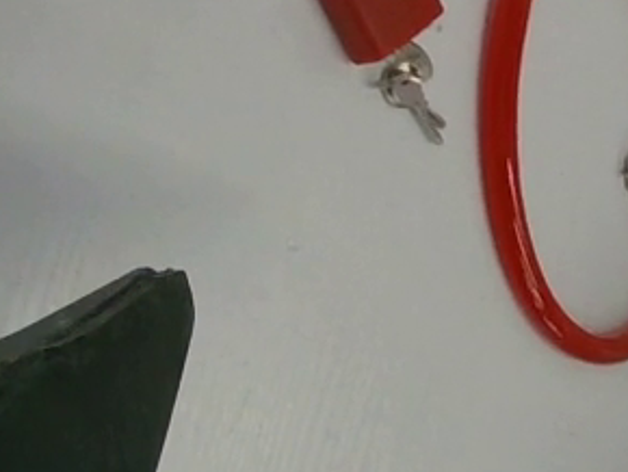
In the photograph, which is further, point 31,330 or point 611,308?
point 611,308

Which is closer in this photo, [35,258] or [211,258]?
[35,258]

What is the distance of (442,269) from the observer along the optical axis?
0.982 ft

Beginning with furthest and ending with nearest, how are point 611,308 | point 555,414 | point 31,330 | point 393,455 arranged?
point 611,308 > point 555,414 > point 393,455 > point 31,330

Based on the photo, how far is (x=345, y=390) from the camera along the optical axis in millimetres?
273

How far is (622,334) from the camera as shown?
0.366 meters

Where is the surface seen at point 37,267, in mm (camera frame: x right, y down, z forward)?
(-64, 7, 211)

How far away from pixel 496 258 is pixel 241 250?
11.4 centimetres

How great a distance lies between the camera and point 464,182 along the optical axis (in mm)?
304

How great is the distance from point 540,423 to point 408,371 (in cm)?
8.2

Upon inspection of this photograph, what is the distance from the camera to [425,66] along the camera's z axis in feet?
0.916

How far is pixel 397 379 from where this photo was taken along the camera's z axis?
0.944 feet

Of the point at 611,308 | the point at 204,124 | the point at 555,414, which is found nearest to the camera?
the point at 204,124

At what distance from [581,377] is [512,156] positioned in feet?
0.367

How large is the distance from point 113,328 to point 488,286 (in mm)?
214

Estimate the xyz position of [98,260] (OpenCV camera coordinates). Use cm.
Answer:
(-5.3, 0.6, 22.1)

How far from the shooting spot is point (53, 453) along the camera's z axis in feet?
0.347

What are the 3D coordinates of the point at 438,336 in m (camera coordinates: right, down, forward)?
(0.044, 0.035, 0.299)

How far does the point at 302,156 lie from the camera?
258 mm

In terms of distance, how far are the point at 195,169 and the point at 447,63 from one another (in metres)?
0.108

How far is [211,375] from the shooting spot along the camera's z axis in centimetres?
24.2

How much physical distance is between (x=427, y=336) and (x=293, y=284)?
62 millimetres

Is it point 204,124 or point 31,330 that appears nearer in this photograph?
point 31,330
